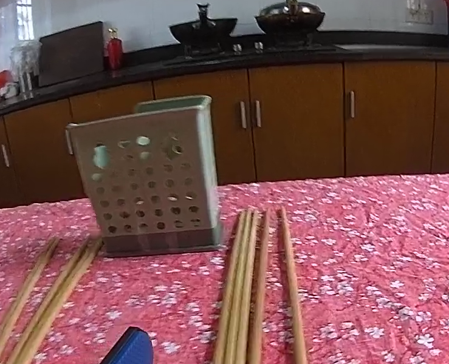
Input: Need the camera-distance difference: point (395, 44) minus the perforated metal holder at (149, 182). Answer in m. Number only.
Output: 1.51
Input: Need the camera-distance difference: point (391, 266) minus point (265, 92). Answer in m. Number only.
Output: -1.16
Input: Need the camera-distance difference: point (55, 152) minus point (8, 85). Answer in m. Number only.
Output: -0.37
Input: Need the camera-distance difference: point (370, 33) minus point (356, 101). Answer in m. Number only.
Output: 0.41
